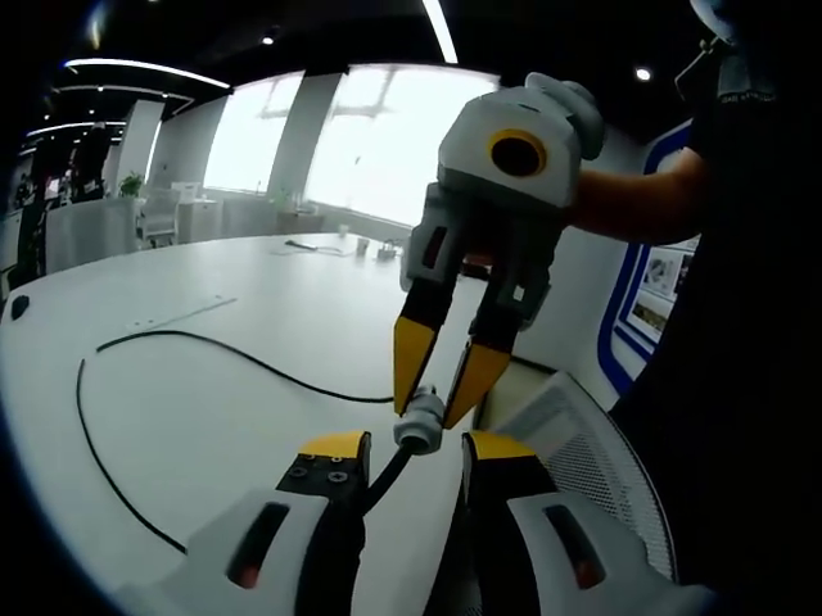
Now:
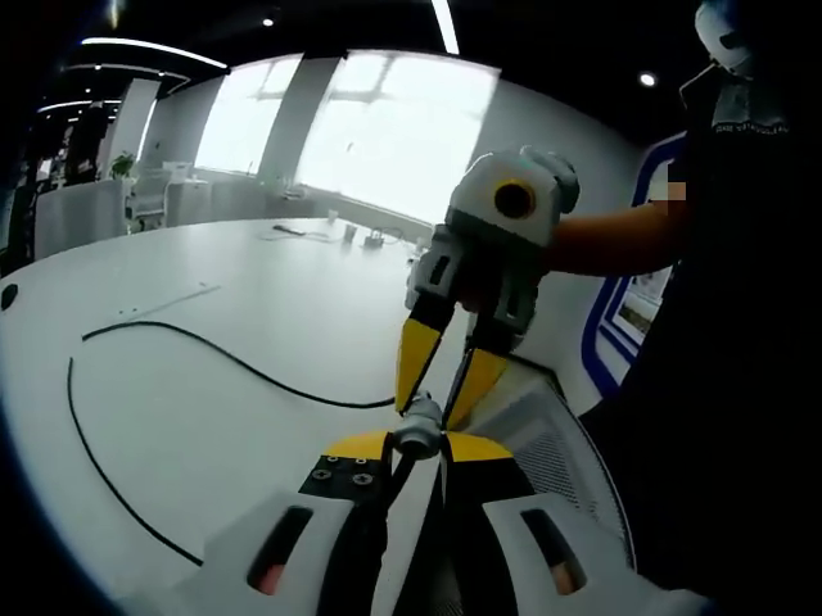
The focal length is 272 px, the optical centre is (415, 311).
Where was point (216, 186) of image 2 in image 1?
[226, 205]
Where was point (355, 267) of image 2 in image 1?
[369, 279]
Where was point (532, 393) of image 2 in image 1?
[555, 388]
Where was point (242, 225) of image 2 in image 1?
[253, 241]
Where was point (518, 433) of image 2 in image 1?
[540, 430]
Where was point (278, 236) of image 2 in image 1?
[290, 251]
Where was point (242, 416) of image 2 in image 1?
[261, 422]
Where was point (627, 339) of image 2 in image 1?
[642, 337]
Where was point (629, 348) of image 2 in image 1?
[645, 346]
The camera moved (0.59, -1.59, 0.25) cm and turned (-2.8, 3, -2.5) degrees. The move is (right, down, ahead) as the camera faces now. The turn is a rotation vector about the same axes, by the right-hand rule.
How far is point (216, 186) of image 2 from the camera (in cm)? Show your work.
Match in image 1: (226, 205)
Lens distortion: too large to triangulate
Depth by eye ≈ 142.6 cm
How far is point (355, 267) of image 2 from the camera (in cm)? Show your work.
Match in image 1: (369, 279)
Lens distortion: small
Without the rotation = (369, 279) rotated by (2.8, -3, 2.5) degrees = (356, 263)
Shift in y = 263 - 267 = -4 px, too small to triangulate
Depth by eye ≈ 100.3 cm
